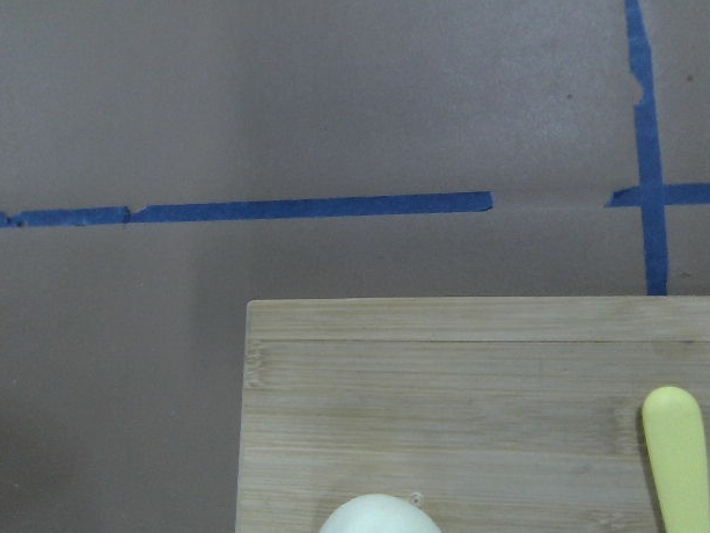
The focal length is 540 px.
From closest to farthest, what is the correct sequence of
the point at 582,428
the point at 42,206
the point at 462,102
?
1. the point at 582,428
2. the point at 462,102
3. the point at 42,206

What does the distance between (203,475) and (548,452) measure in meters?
0.165

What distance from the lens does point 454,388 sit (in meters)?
0.236

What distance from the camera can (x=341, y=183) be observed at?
27.9 centimetres

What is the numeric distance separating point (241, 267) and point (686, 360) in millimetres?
209

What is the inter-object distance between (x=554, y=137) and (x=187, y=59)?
0.678 ft

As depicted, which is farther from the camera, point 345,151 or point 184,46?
point 184,46

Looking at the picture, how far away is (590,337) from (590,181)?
0.253 feet

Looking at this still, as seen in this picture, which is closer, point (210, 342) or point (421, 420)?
point (421, 420)

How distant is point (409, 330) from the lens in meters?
0.244

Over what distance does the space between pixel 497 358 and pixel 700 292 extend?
0.317 ft

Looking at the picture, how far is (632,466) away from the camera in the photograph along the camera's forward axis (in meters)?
0.217

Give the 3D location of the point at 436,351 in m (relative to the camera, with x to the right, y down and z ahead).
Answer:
(0.036, 0.038, 0.240)

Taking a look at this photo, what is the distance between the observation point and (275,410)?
9.82 inches

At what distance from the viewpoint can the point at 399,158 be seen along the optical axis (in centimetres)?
27.5

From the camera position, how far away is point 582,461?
0.222 m

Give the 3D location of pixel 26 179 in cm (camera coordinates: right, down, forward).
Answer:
(-19.3, -5.1, 31.4)

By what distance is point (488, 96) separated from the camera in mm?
272

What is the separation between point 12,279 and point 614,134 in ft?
1.086

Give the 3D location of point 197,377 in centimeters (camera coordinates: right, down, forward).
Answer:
(-8.1, 5.7, 27.6)

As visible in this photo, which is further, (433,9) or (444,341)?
(433,9)

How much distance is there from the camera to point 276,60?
0.297 m

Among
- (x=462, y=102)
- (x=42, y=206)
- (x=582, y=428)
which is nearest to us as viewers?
(x=582, y=428)
